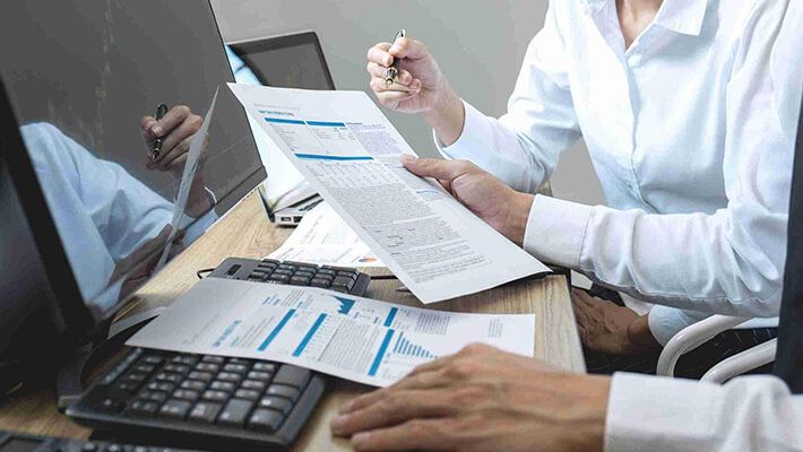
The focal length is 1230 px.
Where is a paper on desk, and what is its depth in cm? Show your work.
Pixel: (324, 329)
Edges: (134, 336), (534, 339)
Apparent size = sqrt((534 - 134)^2 + (339 - 336)^2) = 400 px
True size: about 28.0 cm
Depth = focal length * true size / apparent size = 1230 * 28.0 / 400 = 86.1 cm
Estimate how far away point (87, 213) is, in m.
0.813
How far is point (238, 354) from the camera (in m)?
0.808
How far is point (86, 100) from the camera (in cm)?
84.9
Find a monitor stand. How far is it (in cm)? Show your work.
Pixel: (96, 356)
Edges: (55, 394), (161, 307)
Apparent size = sqrt((161 - 55)^2 + (394 - 307)^2) = 137 px
True size: about 9.5 cm
Depth = focal length * true size / apparent size = 1230 * 9.5 / 137 = 85.3 cm
